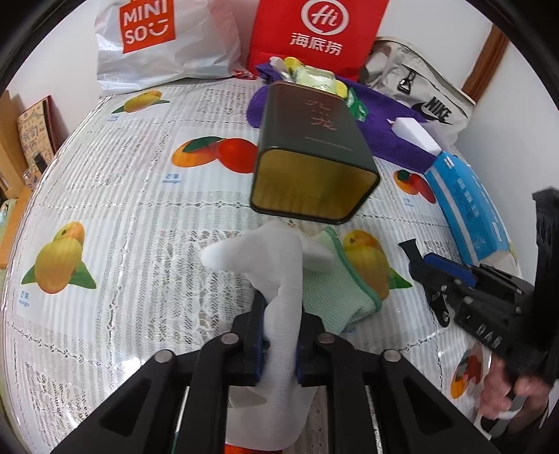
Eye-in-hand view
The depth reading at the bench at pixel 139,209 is 0.139 metres.
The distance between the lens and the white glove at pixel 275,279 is 0.102 metres.
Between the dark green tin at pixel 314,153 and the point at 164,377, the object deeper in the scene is the dark green tin at pixel 314,153.
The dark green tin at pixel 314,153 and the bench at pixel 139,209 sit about 0.131 metres from each other.
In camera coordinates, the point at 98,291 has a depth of 0.104 metres.
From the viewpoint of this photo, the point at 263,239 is 0.112 metres away.
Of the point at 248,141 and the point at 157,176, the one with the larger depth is the point at 248,141.
